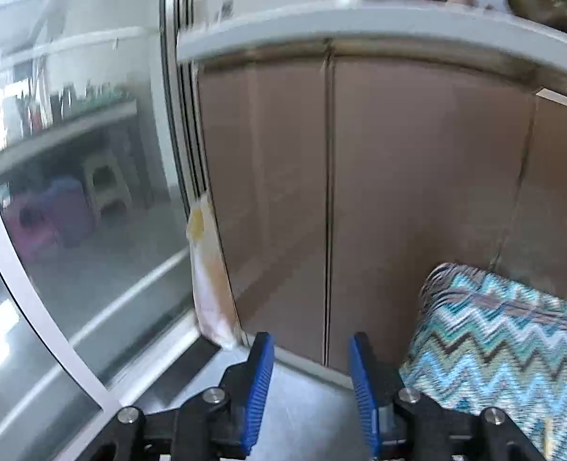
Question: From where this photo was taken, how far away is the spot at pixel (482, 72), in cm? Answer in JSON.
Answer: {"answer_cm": 24.2}

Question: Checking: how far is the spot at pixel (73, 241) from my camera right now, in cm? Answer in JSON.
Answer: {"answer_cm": 58.1}

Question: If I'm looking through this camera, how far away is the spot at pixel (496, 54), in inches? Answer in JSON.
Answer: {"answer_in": 8.6}

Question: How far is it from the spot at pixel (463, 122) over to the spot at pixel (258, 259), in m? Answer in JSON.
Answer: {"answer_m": 0.452}

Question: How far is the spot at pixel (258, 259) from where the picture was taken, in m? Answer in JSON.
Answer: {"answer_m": 0.597}

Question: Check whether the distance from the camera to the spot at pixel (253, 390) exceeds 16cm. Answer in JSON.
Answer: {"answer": false}

